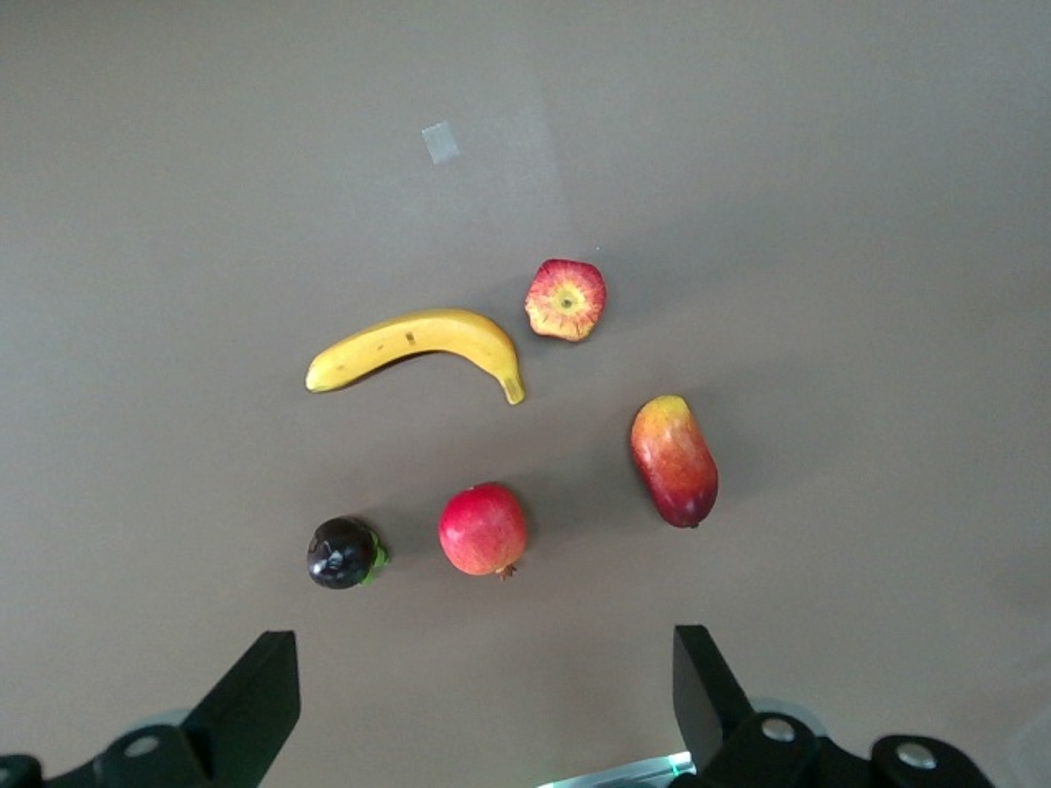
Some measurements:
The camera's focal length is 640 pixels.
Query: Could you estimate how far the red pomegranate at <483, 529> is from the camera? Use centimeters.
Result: ~53.7 cm
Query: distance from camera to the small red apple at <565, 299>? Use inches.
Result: ~19.9 in
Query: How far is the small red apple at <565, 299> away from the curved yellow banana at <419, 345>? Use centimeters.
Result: ~13.4 cm
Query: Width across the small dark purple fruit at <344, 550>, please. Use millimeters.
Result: ~70 mm
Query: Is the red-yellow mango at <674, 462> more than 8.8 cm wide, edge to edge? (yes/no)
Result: no
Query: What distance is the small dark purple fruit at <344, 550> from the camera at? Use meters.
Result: ~0.551 m
